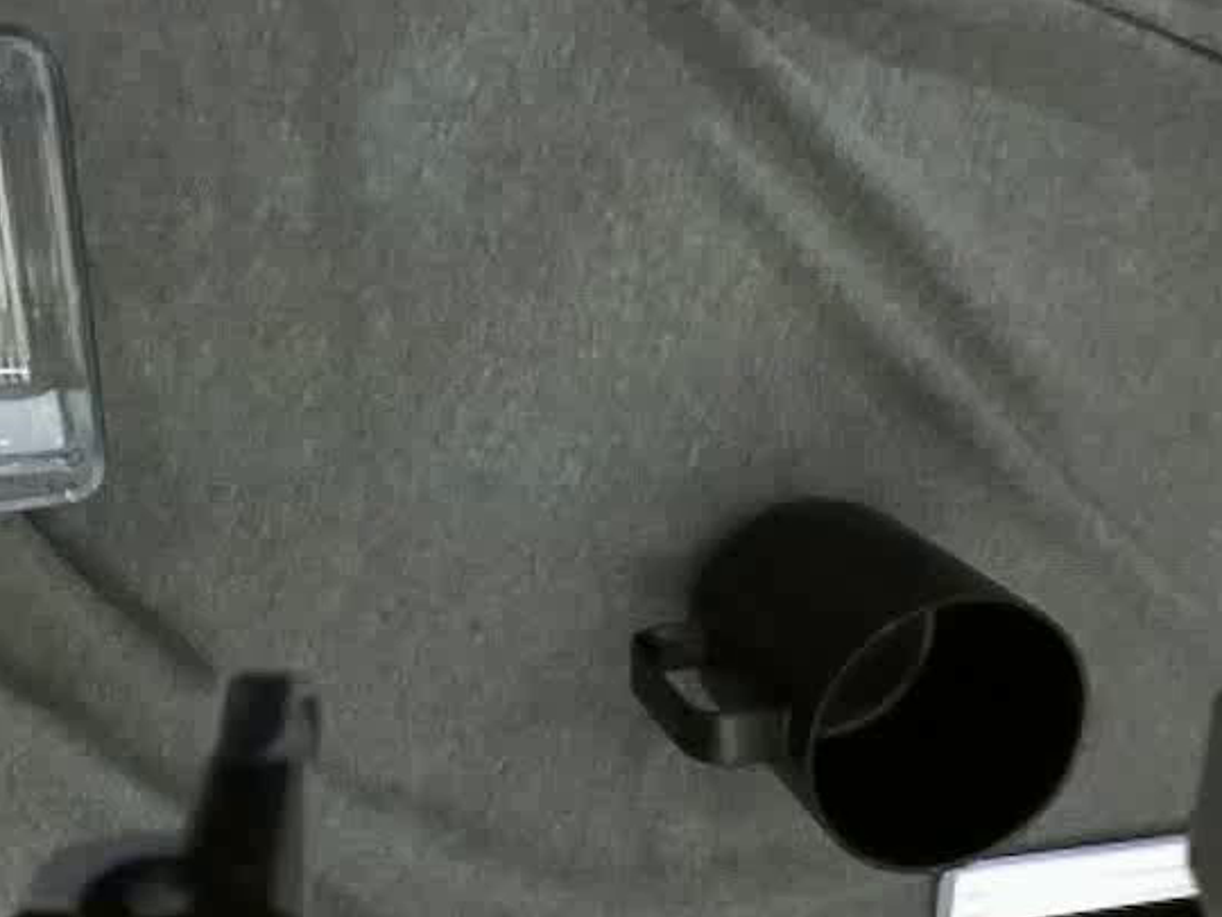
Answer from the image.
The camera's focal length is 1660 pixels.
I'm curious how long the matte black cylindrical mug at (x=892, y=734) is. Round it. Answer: 12 cm
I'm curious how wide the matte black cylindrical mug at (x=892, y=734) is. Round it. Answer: 8 cm
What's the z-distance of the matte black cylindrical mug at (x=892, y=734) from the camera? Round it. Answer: 52 cm
